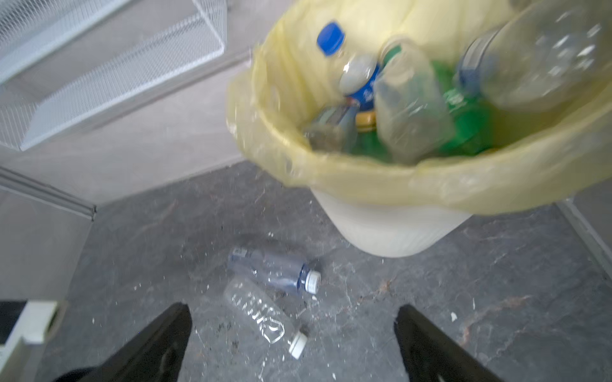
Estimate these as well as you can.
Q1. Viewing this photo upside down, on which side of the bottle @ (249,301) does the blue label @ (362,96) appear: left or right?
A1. left

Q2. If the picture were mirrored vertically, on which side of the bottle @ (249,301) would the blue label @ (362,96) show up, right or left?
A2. right

